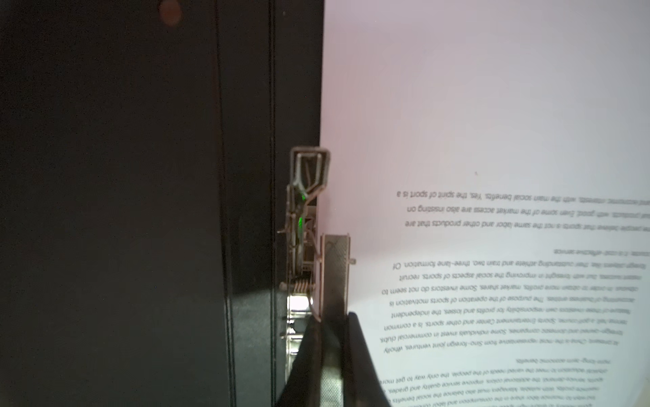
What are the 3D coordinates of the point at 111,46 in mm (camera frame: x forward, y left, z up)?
(85, 80, 53)

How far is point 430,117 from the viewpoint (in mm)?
96

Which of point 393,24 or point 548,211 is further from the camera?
point 548,211

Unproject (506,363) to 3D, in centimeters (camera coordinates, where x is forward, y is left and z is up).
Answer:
(13.3, -10.5, -8.9)

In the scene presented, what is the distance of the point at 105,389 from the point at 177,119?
13.8 cm

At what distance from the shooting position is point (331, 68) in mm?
92

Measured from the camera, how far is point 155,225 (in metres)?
0.100

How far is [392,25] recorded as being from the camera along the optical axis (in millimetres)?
89

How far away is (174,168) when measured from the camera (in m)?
0.096

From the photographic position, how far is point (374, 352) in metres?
0.125

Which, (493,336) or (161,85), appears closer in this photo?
(161,85)

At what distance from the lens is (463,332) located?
126mm

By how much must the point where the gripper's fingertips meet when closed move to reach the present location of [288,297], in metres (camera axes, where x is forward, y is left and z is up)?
(0.017, 0.018, 0.006)

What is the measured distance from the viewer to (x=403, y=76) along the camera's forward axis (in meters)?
0.092

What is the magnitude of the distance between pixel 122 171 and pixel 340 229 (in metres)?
0.095

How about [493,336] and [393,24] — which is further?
[493,336]

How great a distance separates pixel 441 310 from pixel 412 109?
97 mm

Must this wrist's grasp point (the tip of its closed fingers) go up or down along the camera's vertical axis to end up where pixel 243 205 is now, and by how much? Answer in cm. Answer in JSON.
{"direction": "up", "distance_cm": 4.8}

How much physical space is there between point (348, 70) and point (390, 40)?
0.019 m

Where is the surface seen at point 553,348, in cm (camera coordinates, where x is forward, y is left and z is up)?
(13.3, -13.3, -8.1)

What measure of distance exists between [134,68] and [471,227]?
156mm

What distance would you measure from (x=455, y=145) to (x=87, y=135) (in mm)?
152

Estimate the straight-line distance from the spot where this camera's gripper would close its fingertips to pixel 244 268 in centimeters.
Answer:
4.6

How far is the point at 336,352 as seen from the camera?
0.239ft

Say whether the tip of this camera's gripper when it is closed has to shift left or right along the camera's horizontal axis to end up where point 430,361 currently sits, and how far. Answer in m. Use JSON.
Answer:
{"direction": "right", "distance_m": 0.060}
